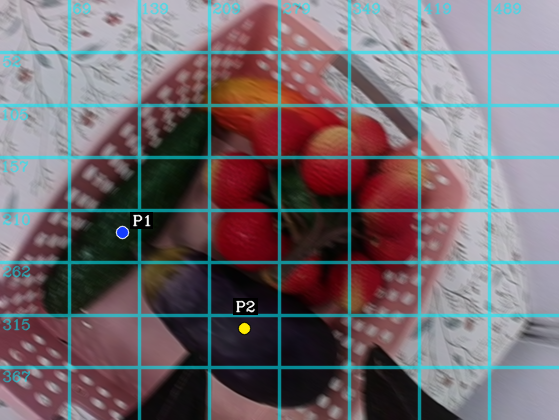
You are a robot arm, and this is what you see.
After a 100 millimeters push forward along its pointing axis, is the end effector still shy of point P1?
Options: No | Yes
No

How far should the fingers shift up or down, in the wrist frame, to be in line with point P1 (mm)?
7 millimeters up.

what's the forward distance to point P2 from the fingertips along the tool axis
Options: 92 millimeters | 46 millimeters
46 millimeters

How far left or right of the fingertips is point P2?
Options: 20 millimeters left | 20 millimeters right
20 millimeters left

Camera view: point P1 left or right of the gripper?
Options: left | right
left

